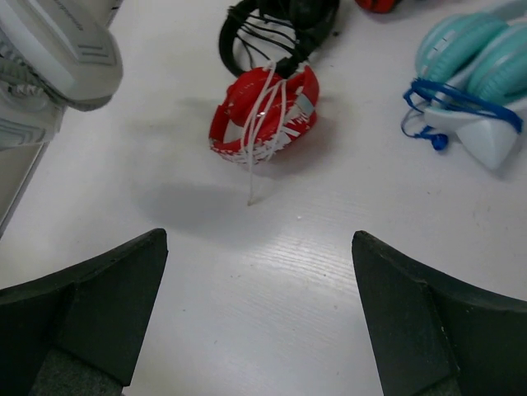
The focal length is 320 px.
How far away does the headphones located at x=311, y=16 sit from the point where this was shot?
16.3 inches
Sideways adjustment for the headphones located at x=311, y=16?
right 2.2 inches
